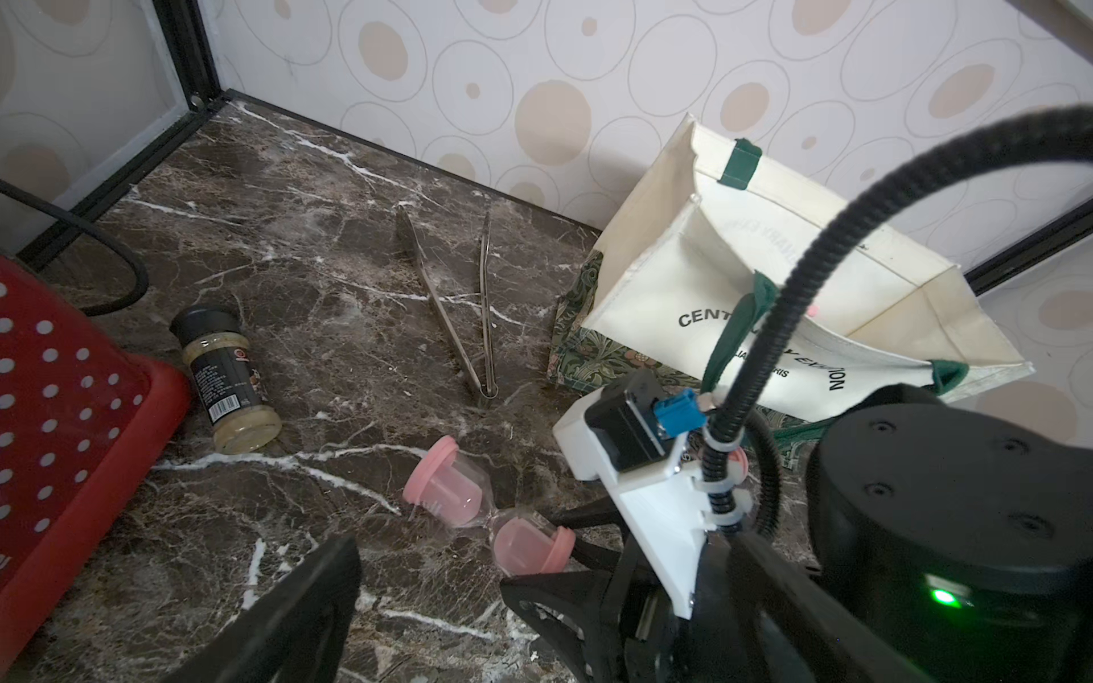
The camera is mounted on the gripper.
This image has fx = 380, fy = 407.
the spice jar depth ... 27 cm
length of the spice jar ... 11 cm
